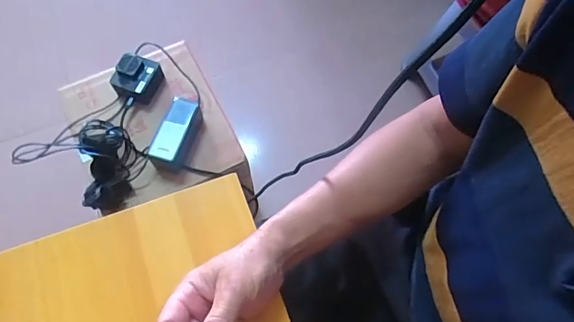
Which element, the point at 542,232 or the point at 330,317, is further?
the point at 330,317

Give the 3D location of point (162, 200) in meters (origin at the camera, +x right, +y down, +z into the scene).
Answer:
(-0.138, 0.044, 0.452)

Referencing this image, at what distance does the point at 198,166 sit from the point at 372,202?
16.12 inches

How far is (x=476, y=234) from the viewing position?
1.221 feet

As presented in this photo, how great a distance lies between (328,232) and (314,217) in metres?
0.026

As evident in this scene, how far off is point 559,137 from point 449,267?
184 mm

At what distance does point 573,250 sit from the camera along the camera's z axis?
0.266 meters

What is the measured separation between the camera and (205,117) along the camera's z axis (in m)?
0.804

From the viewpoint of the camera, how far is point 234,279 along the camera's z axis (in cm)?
34.9

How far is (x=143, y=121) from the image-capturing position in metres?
0.787

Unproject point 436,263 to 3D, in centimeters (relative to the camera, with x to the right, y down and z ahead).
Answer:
(15.3, 10.5, 41.8)

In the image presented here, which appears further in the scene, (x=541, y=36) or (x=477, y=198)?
(x=477, y=198)

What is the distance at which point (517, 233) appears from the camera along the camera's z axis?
1.049 ft

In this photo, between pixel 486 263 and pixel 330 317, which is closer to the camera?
pixel 486 263

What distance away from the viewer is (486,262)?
1.182ft

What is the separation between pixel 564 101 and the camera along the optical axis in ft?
0.866

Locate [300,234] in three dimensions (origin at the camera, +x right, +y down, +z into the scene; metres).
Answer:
(0.013, 0.072, 0.401)

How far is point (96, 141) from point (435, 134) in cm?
55.1

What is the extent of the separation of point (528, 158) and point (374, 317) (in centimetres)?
30.8

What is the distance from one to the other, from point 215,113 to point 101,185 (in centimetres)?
25.2

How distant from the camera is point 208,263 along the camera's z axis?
1.212ft

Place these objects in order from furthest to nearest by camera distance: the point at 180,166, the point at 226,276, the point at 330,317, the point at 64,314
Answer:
the point at 180,166 > the point at 330,317 > the point at 64,314 > the point at 226,276

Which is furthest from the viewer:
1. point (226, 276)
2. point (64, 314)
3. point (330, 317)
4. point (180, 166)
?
point (180, 166)
